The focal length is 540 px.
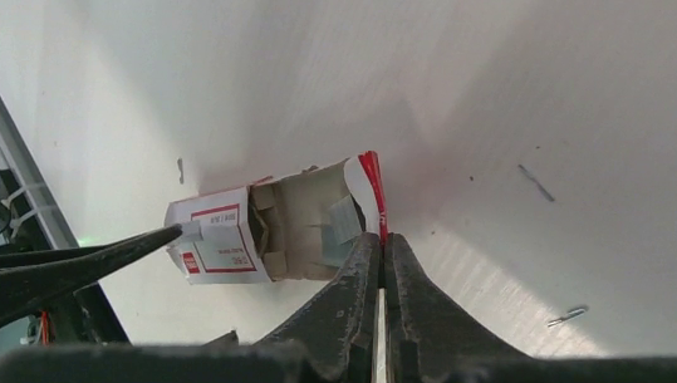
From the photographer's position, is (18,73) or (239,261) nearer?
(239,261)

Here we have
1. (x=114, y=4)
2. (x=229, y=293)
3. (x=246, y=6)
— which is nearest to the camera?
(x=246, y=6)

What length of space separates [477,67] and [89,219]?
320 millimetres

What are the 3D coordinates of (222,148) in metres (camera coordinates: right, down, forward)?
(-0.049, -0.018, 0.236)

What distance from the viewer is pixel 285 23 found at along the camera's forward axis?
189 mm

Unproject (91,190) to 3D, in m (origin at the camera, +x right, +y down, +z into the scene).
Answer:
(-0.160, -0.001, 0.366)

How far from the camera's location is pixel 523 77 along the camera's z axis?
12.7cm

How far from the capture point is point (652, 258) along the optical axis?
11.2cm

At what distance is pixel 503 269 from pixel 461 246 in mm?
14

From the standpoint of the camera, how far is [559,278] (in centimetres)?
13.0

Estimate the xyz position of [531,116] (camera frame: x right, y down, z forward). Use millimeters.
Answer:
(47, -18, 127)

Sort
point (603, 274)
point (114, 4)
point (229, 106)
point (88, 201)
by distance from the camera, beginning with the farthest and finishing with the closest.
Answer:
1. point (88, 201)
2. point (114, 4)
3. point (229, 106)
4. point (603, 274)

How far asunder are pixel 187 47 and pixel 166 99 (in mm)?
35

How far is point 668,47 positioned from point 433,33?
60 millimetres

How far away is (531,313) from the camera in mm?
138

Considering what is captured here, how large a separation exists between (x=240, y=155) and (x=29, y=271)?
8.6 cm

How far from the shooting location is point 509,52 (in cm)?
12.8

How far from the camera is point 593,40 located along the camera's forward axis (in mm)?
113

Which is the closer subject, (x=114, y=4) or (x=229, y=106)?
(x=229, y=106)

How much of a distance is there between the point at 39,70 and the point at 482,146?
0.363m

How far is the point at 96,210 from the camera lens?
36.5 cm

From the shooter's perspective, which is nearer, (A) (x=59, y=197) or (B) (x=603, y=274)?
(B) (x=603, y=274)

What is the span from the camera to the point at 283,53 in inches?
7.61
